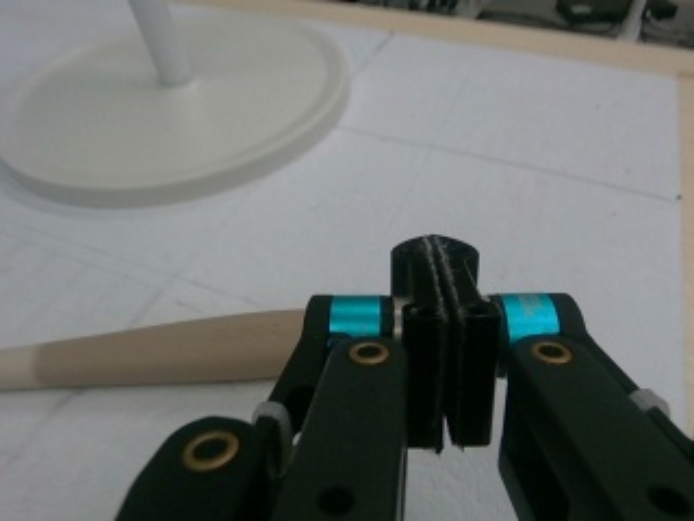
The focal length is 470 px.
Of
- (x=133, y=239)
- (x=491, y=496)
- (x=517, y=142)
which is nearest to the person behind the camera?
(x=491, y=496)

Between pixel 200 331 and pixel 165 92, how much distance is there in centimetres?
18.4

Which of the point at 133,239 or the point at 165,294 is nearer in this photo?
the point at 165,294

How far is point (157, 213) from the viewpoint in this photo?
232 mm

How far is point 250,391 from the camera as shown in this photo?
6.50 inches

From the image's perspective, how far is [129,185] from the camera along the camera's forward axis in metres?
0.23

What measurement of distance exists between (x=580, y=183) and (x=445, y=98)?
3.99 inches

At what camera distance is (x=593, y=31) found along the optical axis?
5.817ft

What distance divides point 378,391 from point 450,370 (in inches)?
0.87

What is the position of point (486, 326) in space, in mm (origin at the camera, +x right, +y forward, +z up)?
(23, 76, -11)

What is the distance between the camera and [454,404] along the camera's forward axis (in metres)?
0.08

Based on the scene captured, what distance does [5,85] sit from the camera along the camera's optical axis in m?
0.33

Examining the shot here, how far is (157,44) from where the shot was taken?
275 mm

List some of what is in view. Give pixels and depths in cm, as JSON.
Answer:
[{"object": "handle", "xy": [137, 352], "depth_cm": 16.4}]

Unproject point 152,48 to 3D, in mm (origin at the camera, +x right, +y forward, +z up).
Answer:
(-111, 278, 122)

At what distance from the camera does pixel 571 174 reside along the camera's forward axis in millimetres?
229

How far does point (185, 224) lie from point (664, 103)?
0.913 feet

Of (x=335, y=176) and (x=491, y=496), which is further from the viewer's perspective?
(x=335, y=176)
